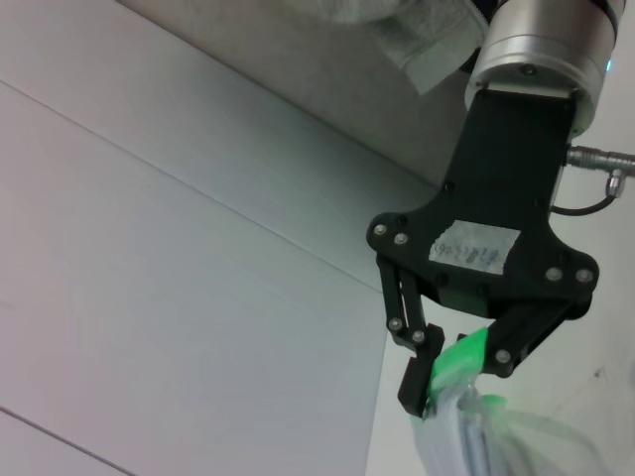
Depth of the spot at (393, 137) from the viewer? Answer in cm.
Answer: Approximately 106.9 centimeters.
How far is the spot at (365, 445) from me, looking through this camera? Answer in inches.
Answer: Approximately 26.7 inches.
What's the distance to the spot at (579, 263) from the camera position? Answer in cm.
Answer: Approximately 21.3 centimeters.
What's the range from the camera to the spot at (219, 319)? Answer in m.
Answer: Approximately 0.690 meters.
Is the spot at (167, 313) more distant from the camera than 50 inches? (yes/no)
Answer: No.
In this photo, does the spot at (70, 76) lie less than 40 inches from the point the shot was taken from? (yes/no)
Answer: Yes.
